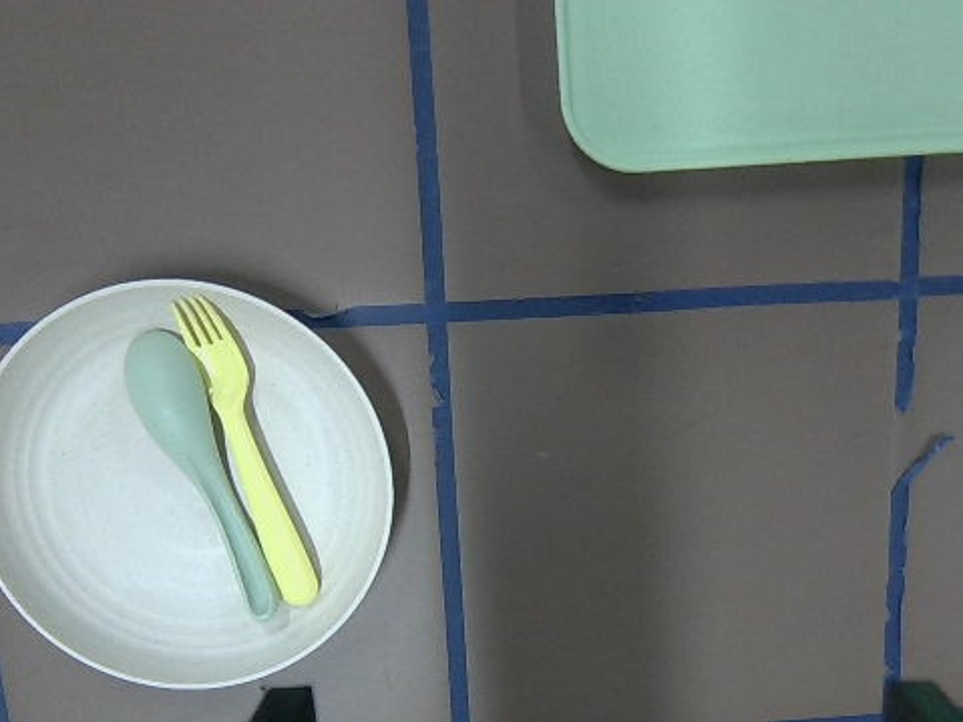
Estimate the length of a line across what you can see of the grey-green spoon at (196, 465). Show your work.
True size ≈ 14.6 cm
Edge pixels: (143, 332), (256, 614)
Size in the image = √((256 − 143)² + (614 − 332)²) = 304 px
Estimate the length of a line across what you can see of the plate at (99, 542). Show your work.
True size ≈ 19.8 cm
Edge pixels: (179, 280), (179, 686)
Size in the image = 686 − 280 = 406 px
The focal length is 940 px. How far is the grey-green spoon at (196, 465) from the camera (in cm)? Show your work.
Depth = focal length × true size / size in the image = 940 × 14.6 / 304 = 45.1 cm
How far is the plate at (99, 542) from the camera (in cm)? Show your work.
Depth = focal length × true size / size in the image = 940 × 19.8 / 406 = 45.8 cm
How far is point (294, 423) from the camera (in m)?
0.460
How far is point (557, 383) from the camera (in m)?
0.467
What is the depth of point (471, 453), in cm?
47.2
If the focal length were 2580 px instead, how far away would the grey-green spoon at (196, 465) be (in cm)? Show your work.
Depth = focal length × true size / size in the image = 2580 × 14.6 / 304 = 123.9 cm
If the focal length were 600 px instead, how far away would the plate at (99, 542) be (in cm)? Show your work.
Depth = focal length × true size / size in the image = 600 × 19.8 / 406 = 29.3 cm
